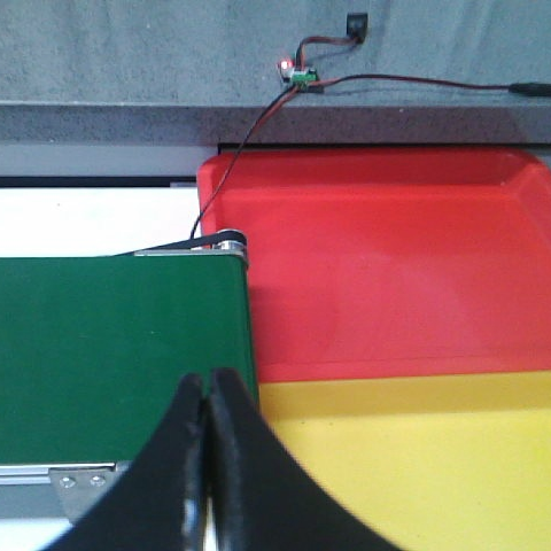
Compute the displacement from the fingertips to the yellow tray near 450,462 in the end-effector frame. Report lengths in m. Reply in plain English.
0.151 m to the right, 0.173 m down and 0.195 m forward to reach the yellow tray near 450,462.
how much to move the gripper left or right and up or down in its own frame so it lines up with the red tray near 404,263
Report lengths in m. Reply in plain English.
To center the red tray near 404,263 on the tool axis, the gripper moves 0.165 m to the right and 0.099 m down.
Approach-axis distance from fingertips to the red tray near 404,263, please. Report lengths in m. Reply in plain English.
Approx. 0.354 m.
